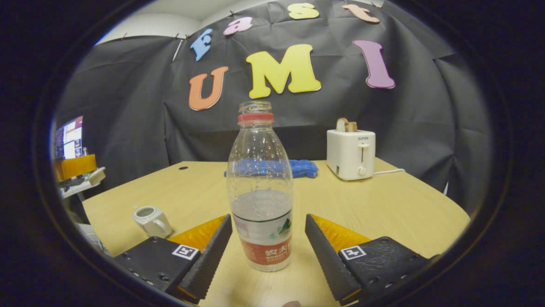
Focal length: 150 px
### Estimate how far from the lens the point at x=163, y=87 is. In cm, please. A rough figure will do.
84 centimetres

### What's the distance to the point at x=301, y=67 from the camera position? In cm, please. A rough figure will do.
55 centimetres

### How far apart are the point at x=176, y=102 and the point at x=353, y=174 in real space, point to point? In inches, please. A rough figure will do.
44 inches

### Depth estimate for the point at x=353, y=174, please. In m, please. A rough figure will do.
0.38 metres

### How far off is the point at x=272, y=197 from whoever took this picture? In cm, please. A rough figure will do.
11 centimetres

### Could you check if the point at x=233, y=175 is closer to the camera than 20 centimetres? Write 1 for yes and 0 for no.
1

